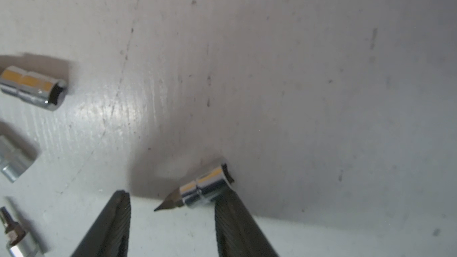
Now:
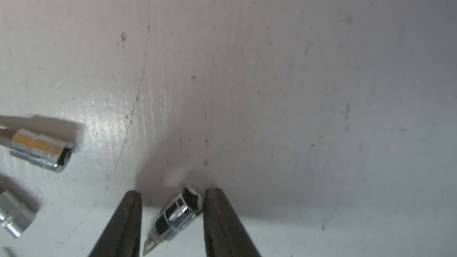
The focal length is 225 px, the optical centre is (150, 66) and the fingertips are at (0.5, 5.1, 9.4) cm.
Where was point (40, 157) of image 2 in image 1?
[30, 93]
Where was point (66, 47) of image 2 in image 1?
out of view
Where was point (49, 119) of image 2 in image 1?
[41, 57]
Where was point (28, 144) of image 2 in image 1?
[18, 80]
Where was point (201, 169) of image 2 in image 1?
[203, 112]
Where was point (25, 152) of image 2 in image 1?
[14, 88]
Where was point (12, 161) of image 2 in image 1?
[7, 104]
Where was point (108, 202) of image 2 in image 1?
[105, 149]
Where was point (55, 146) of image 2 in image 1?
[45, 82]
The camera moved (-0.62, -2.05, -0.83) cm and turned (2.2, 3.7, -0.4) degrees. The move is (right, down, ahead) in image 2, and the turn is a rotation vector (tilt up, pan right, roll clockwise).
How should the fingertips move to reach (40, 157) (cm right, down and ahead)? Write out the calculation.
Same point in image 1: (30, 93)
Lens distortion: small, but non-square pixels can throw off triangulation
Depth by eye ≈ 8.6 cm
Right of the camera ≈ -4.3 cm
Down from the camera ≈ 3.3 cm
From the fingertips = (right, down, depth) − fingertips = (-4.3, 3.3, 8.6) − (0.5, 5.1, 9.4) = (-4.8, -1.8, -0.8) cm
Would the fingertips close on that exact spot? no
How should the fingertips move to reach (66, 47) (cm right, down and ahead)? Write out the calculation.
Same point in image 1: out of view, so can't triangulate
Depth by eye ≈ 8.5 cm
Right of the camera = (x − centre x) × depth / focal length = (66 − 150) × 8.5 / 225 = -3.2 cm
Down from the camera = (y − centre y) × depth / focal length = (47 − 66) × 8.5 / 225 = -0.7 cm
From the fingertips = (right, down, depth) − fingertips = (-3.2, -0.7, 8.5) − (0.5, 5.1, 9.4) = (-3.7, -5.8, -0.9) cm
Would the fingertips close on that exact spot? no
